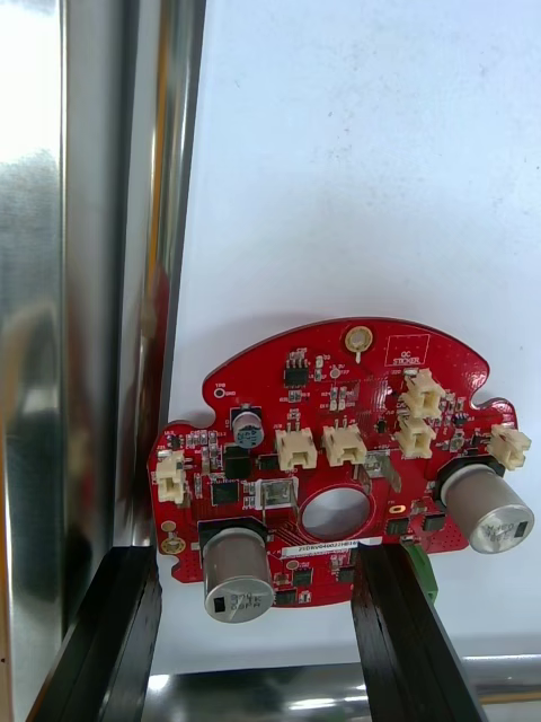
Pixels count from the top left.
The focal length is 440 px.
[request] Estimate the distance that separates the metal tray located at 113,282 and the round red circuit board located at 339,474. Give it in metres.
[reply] About 0.069 metres, straight-line.
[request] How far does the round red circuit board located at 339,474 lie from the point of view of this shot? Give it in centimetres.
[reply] I'd estimate 10.9 centimetres.
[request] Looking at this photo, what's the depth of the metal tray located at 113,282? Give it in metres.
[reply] Maybe 0.081 metres.
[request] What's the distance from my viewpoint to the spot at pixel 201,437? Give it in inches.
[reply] Looks like 3.8 inches.
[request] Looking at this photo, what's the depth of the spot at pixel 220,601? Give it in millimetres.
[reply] That's 99 millimetres.
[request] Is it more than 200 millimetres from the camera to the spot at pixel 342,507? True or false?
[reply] false
